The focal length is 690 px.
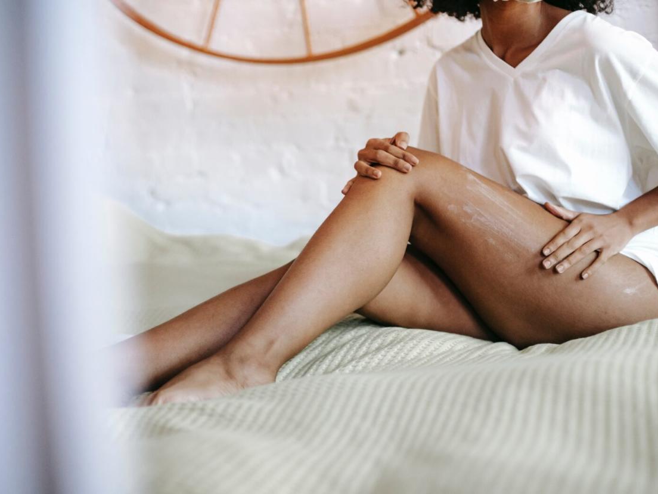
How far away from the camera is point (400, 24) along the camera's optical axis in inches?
66.9

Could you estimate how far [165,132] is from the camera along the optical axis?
6.56 feet

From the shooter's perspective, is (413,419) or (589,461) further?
(413,419)

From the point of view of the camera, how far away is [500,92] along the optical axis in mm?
975

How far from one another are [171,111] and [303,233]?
1.75 ft

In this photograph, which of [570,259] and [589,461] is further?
[570,259]

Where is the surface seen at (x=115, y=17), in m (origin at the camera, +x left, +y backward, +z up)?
(0.56, -1.79, 0.60)

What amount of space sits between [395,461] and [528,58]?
68 centimetres

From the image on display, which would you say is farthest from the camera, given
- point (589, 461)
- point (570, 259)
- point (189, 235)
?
point (189, 235)

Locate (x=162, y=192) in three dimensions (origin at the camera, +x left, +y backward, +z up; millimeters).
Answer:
(484, -1995, 159)

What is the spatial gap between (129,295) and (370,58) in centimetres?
114

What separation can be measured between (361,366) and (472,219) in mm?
213

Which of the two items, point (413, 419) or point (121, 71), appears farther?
point (121, 71)

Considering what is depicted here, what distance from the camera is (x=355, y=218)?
2.48 feet

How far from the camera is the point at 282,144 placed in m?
1.89

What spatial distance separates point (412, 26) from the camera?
5.37ft

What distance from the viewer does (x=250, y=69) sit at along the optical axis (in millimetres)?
1891

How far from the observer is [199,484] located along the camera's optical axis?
380mm

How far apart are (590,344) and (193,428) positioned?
14.9 inches

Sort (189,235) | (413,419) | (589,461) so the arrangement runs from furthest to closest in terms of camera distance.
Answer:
(189,235), (413,419), (589,461)

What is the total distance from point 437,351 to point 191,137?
1390 mm

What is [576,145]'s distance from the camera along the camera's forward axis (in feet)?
2.91

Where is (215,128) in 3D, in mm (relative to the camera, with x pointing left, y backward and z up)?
(324, -1955, 337)
